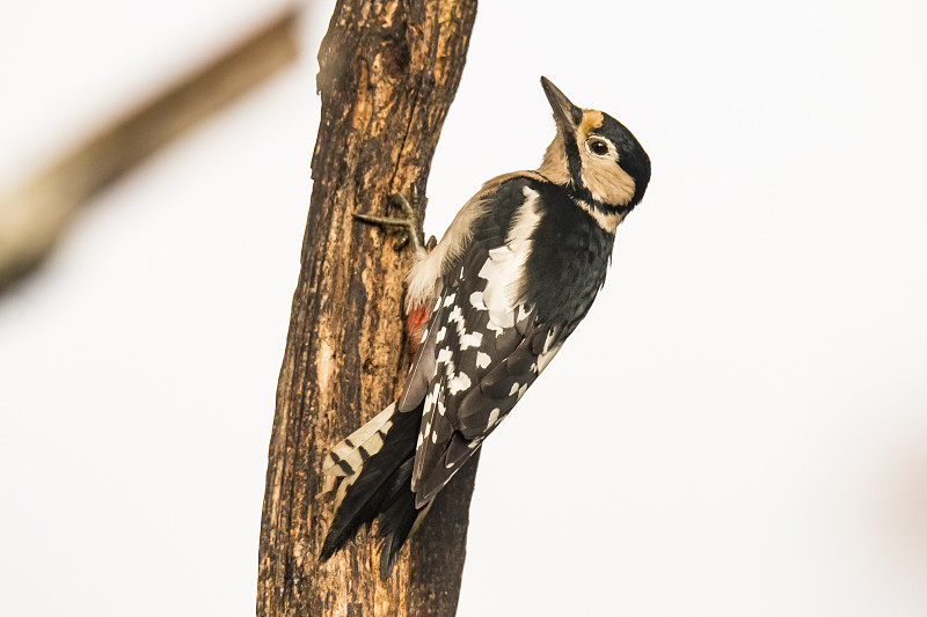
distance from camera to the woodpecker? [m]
0.518
